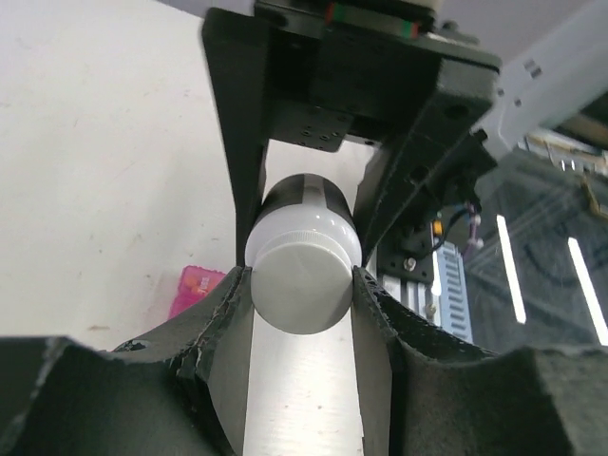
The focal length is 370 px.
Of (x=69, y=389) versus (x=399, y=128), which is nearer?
(x=69, y=389)

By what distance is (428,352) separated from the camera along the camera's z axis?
0.224ft

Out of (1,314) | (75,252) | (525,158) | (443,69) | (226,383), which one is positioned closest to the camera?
(226,383)

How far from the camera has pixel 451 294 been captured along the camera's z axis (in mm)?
431

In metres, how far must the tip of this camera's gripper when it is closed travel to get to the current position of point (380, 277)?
0.28

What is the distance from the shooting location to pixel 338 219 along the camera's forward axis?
152 mm

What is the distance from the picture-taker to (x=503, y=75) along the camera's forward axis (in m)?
0.34

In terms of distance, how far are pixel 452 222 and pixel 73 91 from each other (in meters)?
0.46

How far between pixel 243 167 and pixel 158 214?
23.8cm

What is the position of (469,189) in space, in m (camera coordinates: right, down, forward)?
(0.166, -0.042, 0.372)

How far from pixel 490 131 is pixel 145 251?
334 millimetres

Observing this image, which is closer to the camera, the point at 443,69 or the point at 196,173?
the point at 443,69

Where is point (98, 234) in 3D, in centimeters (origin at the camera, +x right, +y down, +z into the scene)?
(-18.6, 0.2, 33.4)

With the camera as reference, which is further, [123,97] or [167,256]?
[123,97]

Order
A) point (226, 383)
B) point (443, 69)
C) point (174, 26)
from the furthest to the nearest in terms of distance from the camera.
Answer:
point (174, 26)
point (443, 69)
point (226, 383)

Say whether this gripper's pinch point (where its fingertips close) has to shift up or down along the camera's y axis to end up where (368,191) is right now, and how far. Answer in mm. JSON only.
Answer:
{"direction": "up", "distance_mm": 38}

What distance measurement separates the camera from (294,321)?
142 millimetres

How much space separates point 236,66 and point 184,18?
0.52 meters

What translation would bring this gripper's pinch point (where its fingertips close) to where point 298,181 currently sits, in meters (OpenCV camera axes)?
(-0.003, -0.043, 0.037)

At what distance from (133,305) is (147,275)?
0.095 feet

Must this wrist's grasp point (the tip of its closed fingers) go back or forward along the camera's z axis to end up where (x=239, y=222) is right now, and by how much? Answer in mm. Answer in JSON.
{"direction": "forward", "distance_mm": 24}

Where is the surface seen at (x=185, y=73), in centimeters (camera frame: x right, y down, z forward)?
(-15.5, -20.7, 48.4)

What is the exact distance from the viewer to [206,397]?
6.7cm

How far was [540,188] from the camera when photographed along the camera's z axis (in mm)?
605

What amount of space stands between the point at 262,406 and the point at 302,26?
10.90 inches

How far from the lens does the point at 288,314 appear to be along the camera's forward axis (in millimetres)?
141

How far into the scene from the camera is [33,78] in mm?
403
